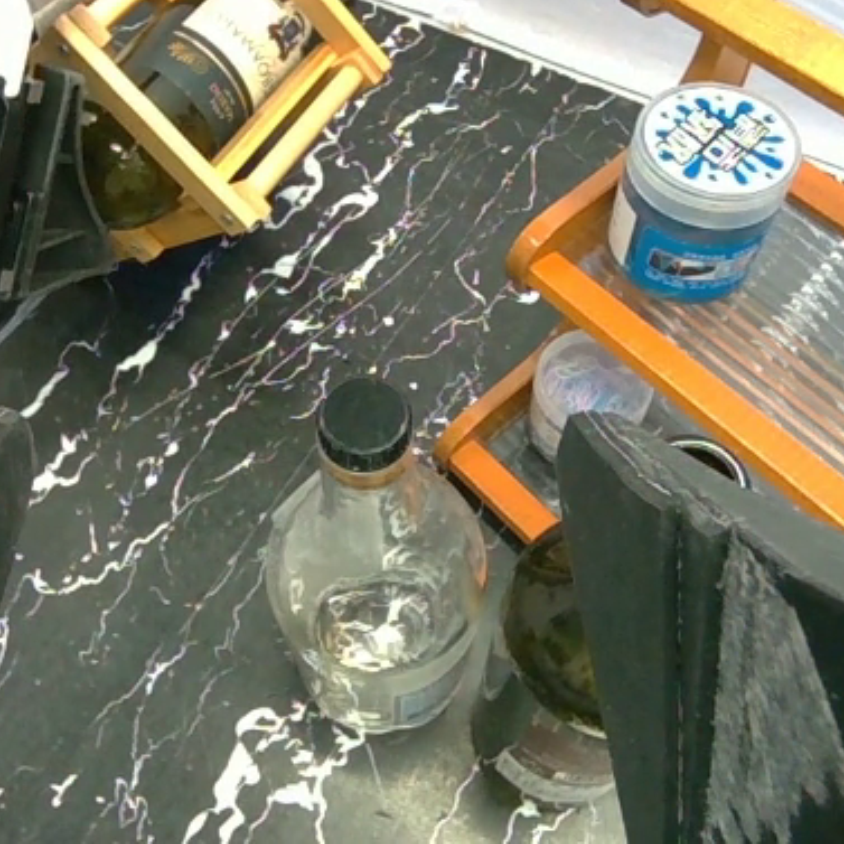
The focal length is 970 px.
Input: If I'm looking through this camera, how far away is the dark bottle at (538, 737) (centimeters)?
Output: 34.2 cm
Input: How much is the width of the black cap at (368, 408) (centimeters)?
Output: 2.7 cm
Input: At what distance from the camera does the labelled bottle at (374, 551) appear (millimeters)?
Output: 333 mm
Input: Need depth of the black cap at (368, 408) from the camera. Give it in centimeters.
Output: 28.8 cm
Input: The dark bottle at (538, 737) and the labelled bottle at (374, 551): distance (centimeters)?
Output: 9.0 cm
